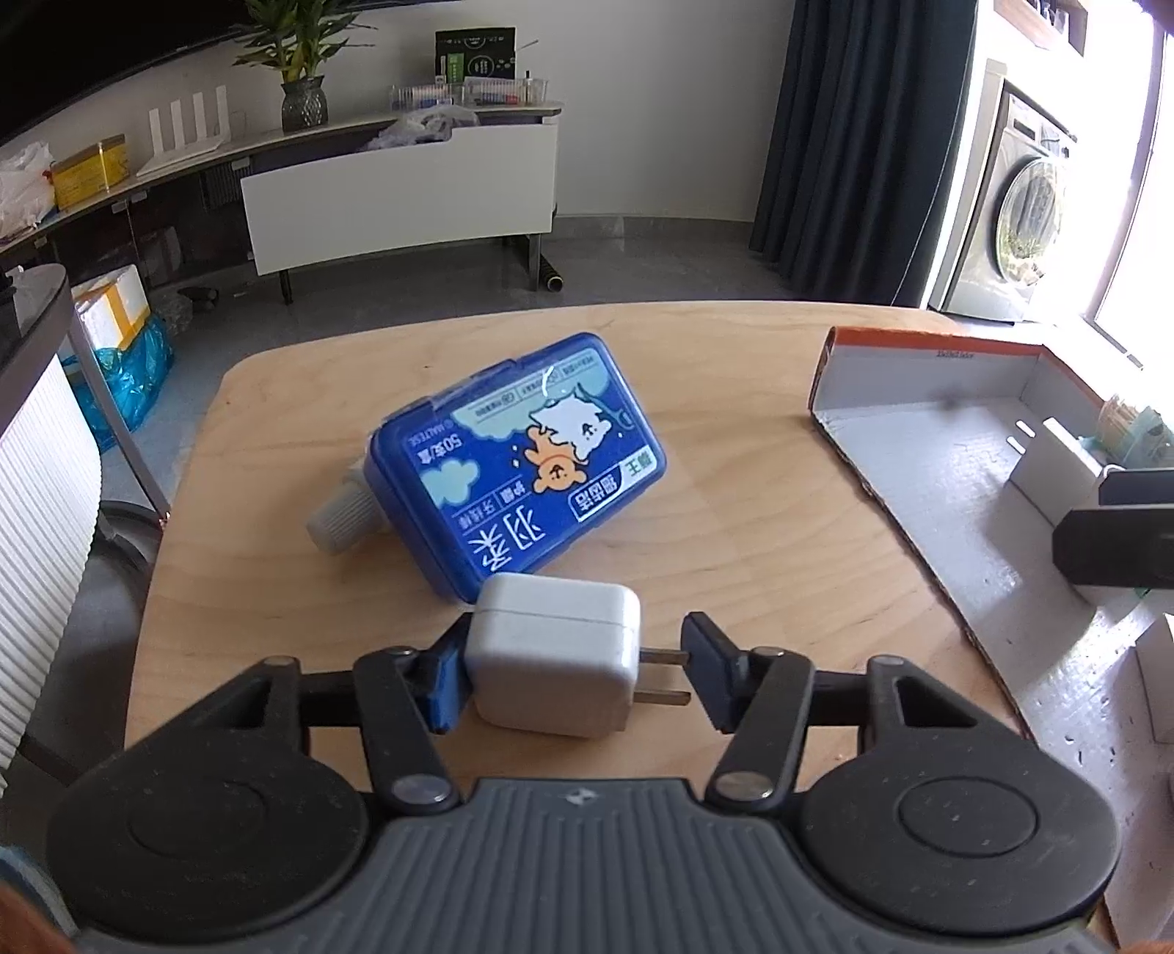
Compared with 0.11 m, is the blue cartoon-printed box @ [516, 459] narrower?
(A) No
(B) Yes
B

does moving the blue cartoon-printed box @ [516, 459] to the tray box @ [952, 470] mean bringing it closer to the camera or farther from the camera?
(A) farther
(B) closer
A

in this photo, which way does the white plug adapter have to slide to end up at the tray box @ [952, 470]: right or left?
(A) left
(B) right
B

Getting the grey cylinder to the white plug adapter means moving it which way on screen, right or left?
(A) left
(B) right
B

Tell me whether the blue cartoon-printed box @ [516, 459] is left or right of the tray box @ [952, 470] in the image.
(A) right
(B) left
B

With the white plug adapter as the fixed target, is the grey cylinder moved down or up in the image?
(A) down
(B) up
A

Is the white plug adapter supposed to come closer to the camera or go farther from the camera to get to the grey cylinder?
(A) closer
(B) farther
B

